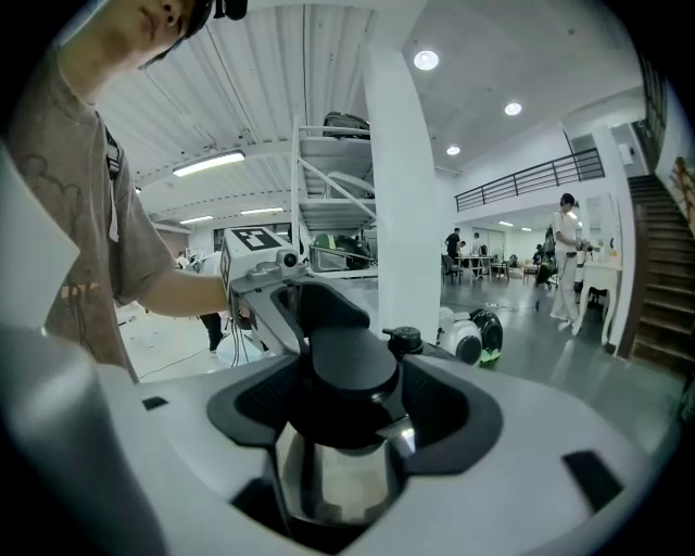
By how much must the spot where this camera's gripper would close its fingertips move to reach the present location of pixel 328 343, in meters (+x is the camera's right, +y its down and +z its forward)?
(-0.008, 0.001, 0.015)

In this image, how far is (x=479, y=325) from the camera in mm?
947

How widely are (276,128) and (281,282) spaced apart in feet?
8.581

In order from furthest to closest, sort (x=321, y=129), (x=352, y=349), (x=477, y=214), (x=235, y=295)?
(x=477, y=214) → (x=321, y=129) → (x=235, y=295) → (x=352, y=349)

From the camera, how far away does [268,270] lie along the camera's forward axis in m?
0.172

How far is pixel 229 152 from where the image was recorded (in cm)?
156.0

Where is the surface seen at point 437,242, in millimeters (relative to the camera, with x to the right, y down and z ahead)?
(421, -149, 704)

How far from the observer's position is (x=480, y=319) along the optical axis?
0.964 meters

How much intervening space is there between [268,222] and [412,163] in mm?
5249

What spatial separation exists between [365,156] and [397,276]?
3.120 ft

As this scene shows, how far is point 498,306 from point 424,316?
98.48 inches

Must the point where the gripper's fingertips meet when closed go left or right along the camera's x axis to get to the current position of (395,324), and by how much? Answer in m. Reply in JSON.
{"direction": "right", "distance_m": 0.240}

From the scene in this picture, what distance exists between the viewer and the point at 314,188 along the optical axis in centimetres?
159.7

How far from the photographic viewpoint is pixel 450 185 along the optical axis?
5806mm

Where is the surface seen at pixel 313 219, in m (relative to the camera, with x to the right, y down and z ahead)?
(-0.280, -0.451, 1.299)

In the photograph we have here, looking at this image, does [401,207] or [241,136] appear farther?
[241,136]

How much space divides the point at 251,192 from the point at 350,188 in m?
3.984

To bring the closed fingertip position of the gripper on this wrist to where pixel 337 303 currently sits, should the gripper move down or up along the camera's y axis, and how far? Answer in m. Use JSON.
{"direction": "up", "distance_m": 0.022}

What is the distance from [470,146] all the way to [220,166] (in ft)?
25.012

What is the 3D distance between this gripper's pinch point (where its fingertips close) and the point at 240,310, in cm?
12.1

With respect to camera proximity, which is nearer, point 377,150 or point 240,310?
point 240,310

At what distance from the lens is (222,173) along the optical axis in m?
2.461

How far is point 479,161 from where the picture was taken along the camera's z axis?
458.7 centimetres

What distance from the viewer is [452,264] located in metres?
4.009

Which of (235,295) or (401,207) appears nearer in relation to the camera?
(235,295)

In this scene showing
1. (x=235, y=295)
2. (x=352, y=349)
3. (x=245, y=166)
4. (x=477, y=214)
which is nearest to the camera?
(x=352, y=349)

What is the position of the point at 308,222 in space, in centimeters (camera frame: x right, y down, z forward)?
(-33.3, -45.6, 136.7)
